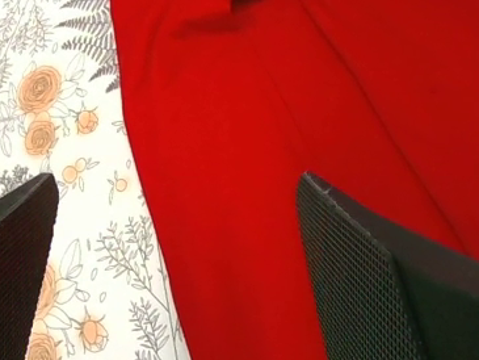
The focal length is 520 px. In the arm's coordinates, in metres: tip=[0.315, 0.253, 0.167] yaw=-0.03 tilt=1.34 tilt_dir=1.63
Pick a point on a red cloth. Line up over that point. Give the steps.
Red cloth: pixel (312, 21)
Where the gripper would land: (277, 268)
Error right in the image ≈ 0.035 m
Error up in the image ≈ 0.147 m
Image right, in the arm's axes = (cos(yaw), sin(yaw)) = (cos(-0.03), sin(-0.03)) = (1.000, -0.030)
Image up, in the arm's axes = (-sin(yaw), cos(yaw)) = (0.030, 1.000)
Move = error right · image right + error up · image up = 0.035 · (1.000, -0.030) + 0.147 · (0.030, 1.000) = (0.039, 0.146) m
Goal = tip + move = (0.315, 0.253) + (0.039, 0.146) = (0.354, 0.399) m
Length of the move = √(0.039² + 0.146²) = 0.151 m
Lined up already (within 0.02 m)? 0.151 ≥ 0.02, so no
